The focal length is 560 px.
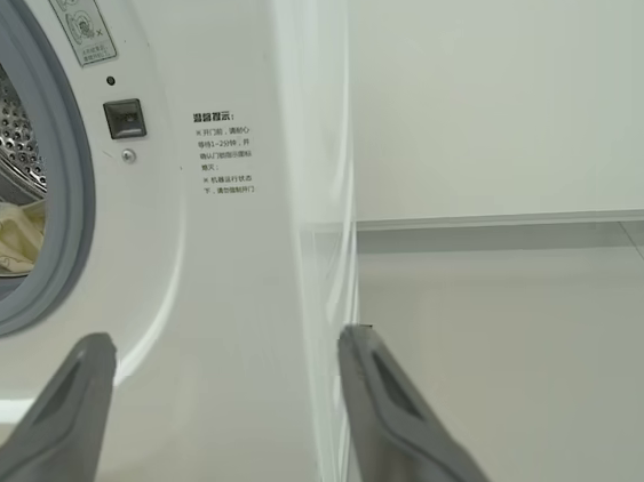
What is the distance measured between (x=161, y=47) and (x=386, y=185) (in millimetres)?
767

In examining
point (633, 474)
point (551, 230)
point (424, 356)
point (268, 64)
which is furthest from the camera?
point (551, 230)

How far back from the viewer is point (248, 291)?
35.0 centimetres

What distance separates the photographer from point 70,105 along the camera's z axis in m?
0.328

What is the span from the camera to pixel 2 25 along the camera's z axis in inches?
12.01

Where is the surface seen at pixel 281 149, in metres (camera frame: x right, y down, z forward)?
(-0.022, -0.048, 0.308)

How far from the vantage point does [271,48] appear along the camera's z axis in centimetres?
28.7

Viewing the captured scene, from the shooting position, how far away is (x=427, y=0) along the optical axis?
0.883 metres

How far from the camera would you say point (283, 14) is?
29.1 centimetres

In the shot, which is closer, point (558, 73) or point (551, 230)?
point (558, 73)

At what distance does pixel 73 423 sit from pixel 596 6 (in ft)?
3.126

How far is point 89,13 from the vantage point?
30.3 cm

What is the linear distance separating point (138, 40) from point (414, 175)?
75.7 cm

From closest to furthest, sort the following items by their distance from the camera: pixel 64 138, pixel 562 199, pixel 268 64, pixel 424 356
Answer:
pixel 268 64, pixel 64 138, pixel 424 356, pixel 562 199

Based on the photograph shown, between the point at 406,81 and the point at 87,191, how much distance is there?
682mm

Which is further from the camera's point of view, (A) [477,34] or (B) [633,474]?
(A) [477,34]

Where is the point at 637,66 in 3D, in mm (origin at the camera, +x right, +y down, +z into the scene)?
(440, -241, 909)

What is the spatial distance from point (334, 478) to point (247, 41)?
1.245 ft

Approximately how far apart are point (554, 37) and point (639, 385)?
495mm

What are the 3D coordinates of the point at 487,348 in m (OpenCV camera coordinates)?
(0.243, 0.162, 0.873)

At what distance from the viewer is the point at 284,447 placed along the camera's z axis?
41.6cm

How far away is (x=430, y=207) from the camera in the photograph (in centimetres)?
105.0

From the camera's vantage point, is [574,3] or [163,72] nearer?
[163,72]
